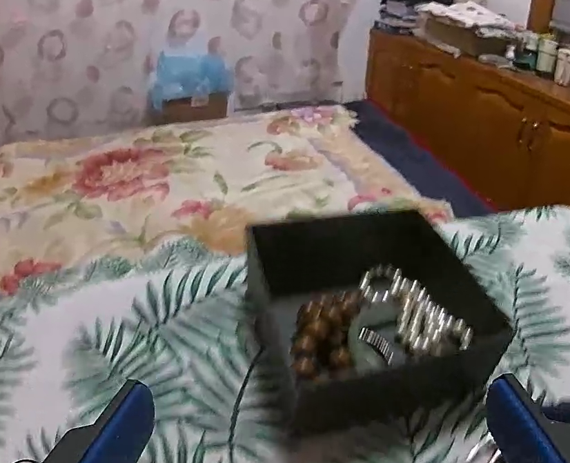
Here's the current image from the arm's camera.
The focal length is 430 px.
[request] black box visible? True or false?
[reply] true
[request] I'd like to know which is nearer the camera: the surface at (446, 345) or the surface at (52, 50).
[reply] the surface at (446, 345)
